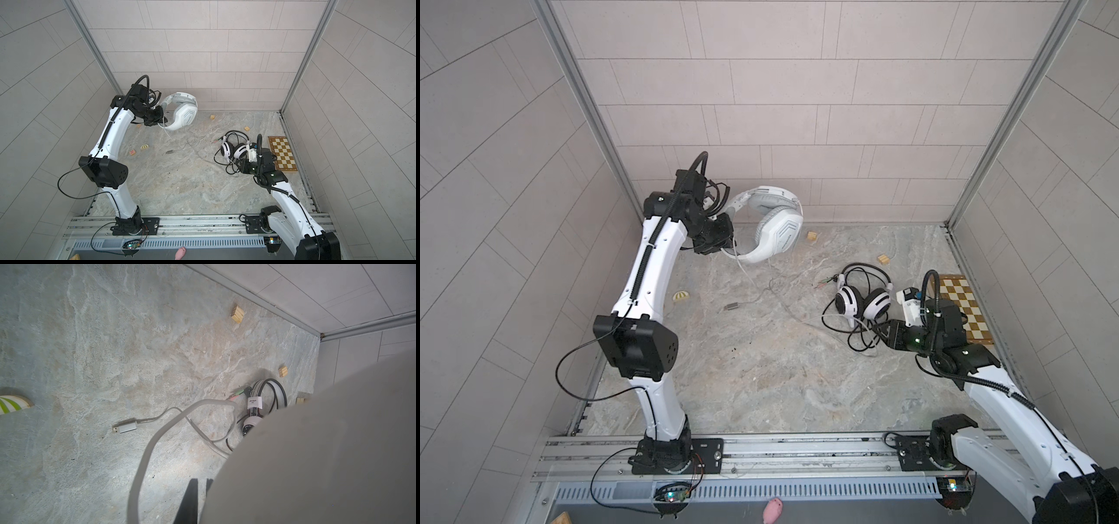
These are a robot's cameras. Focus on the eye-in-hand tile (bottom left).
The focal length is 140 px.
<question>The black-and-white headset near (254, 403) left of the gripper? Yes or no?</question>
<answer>no</answer>
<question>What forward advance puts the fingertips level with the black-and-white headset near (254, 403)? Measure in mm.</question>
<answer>approx. 325 mm</answer>
